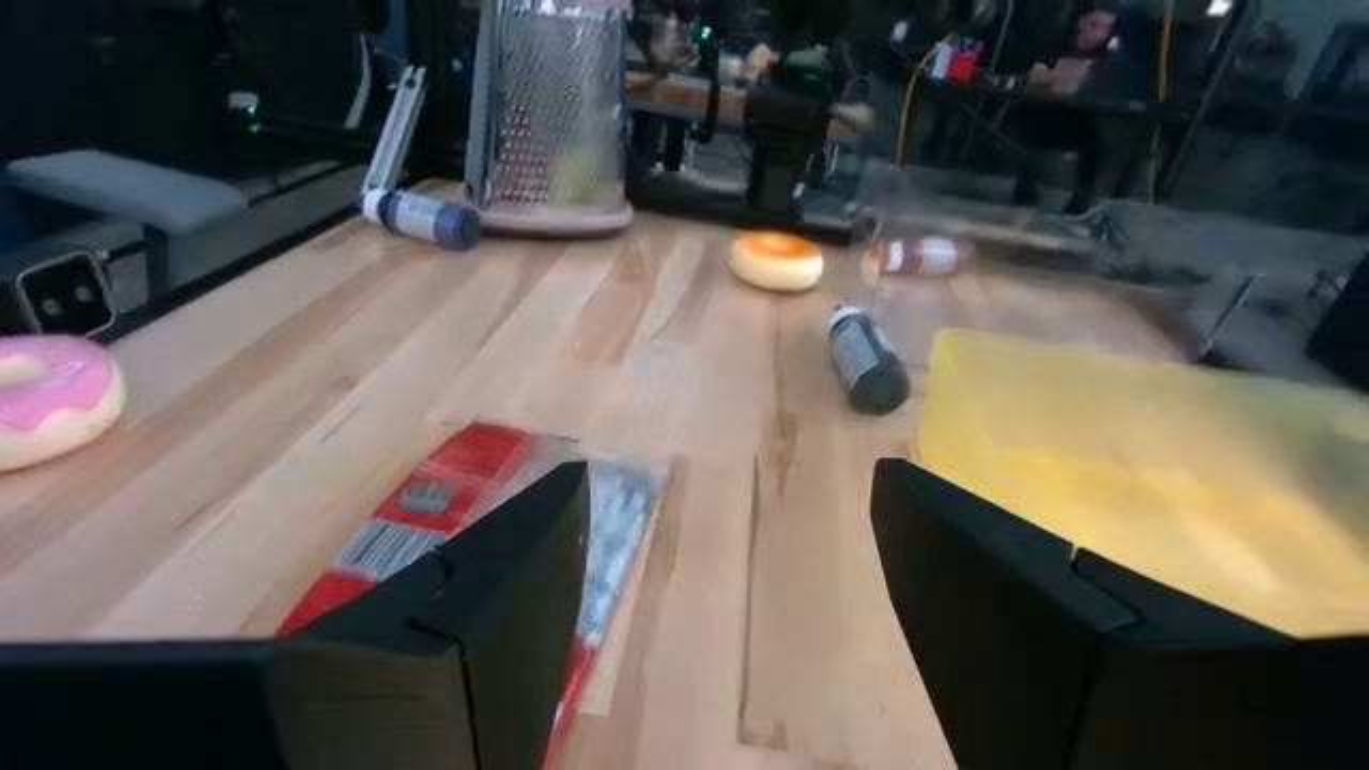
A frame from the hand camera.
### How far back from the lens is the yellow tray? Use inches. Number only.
16.0

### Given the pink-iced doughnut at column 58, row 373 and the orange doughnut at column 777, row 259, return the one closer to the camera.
pink-iced doughnut

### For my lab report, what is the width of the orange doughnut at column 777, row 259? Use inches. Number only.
3.0

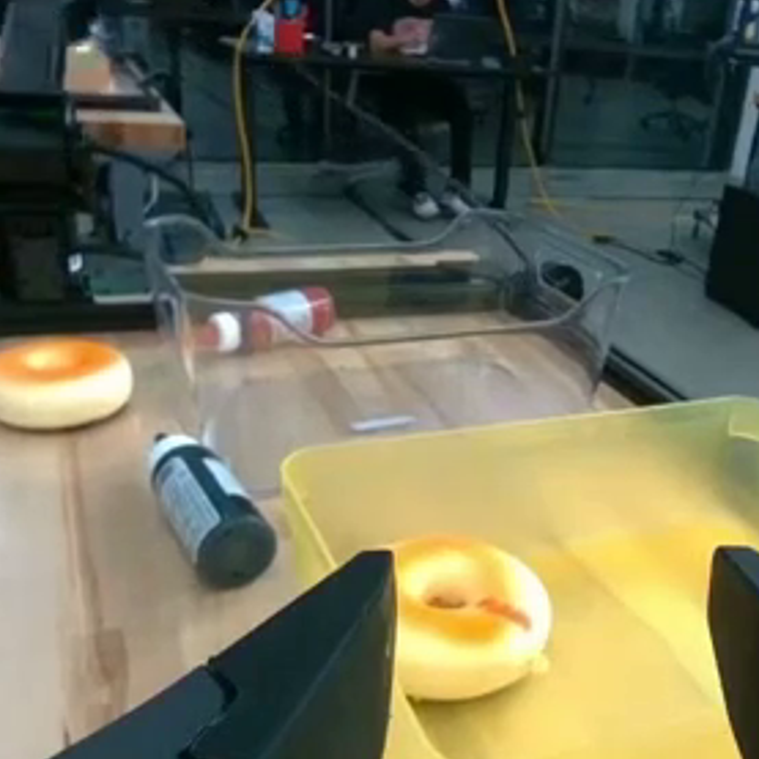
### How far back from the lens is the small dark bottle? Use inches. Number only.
14.7

